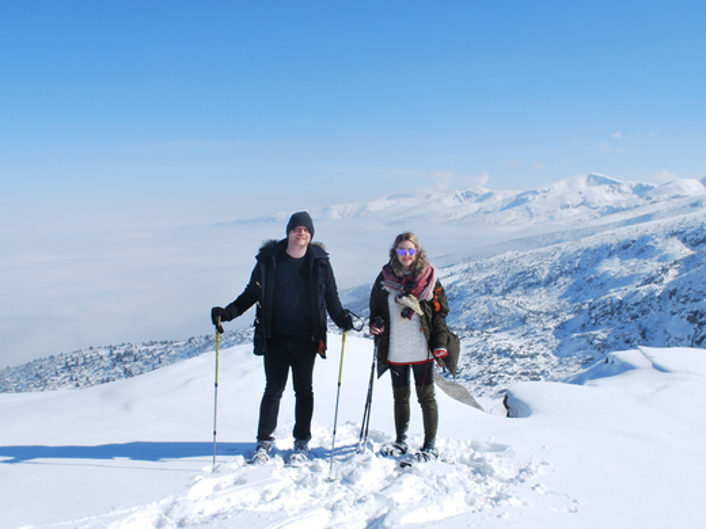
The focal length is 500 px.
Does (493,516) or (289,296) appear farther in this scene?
(289,296)

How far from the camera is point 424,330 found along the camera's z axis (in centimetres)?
622

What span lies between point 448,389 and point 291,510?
9548mm

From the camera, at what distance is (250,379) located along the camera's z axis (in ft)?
34.2

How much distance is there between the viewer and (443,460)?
20.5 ft

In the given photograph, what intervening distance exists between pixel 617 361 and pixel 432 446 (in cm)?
2032

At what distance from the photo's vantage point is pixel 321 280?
6.28 metres

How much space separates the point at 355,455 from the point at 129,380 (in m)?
6.60

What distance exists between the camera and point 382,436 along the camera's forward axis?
7.66 metres

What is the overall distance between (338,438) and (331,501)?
91.4 inches

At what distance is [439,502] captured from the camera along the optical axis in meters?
5.04

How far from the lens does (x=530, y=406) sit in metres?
9.80

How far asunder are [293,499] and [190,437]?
2.94m

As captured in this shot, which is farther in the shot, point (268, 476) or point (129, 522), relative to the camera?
point (268, 476)

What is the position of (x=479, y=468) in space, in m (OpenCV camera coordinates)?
(1.57, 2.53, 6.01)

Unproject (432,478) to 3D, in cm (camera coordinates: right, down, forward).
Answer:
(92, 250, 566)

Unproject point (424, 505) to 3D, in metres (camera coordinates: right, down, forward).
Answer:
(0.73, 2.47, 4.96)

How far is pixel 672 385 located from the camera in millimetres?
11880

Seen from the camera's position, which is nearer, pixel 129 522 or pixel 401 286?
pixel 129 522

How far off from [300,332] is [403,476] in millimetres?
2102

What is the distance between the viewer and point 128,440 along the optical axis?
23.9 feet
